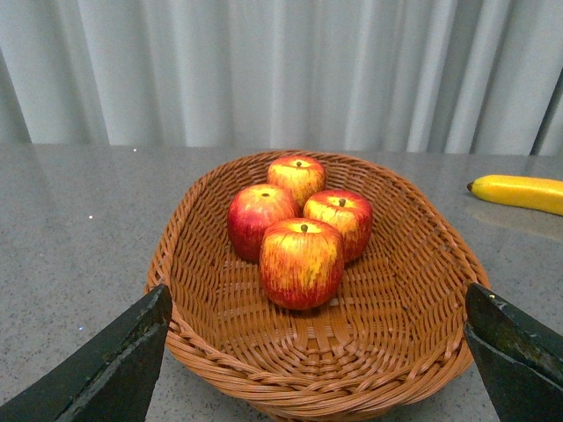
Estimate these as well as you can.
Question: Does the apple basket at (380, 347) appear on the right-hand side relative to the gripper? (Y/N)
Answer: Y

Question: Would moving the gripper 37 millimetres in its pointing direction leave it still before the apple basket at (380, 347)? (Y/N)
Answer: Y

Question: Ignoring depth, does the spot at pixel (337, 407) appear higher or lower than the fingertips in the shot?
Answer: lower

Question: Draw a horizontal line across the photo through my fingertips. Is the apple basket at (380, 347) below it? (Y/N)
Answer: Y

